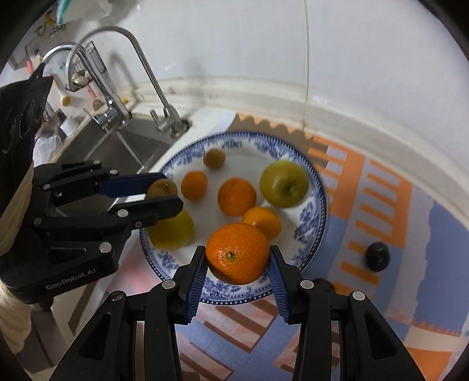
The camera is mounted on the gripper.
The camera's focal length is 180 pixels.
Is the yellowish fruit at x=173, y=233's pixel column index in the image higher than the green apple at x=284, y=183's? Answer: No.
If you traced a finger across the picture starting from its right side, would it hit the green apple after the yellowish fruit at x=173, y=233? Answer: No.
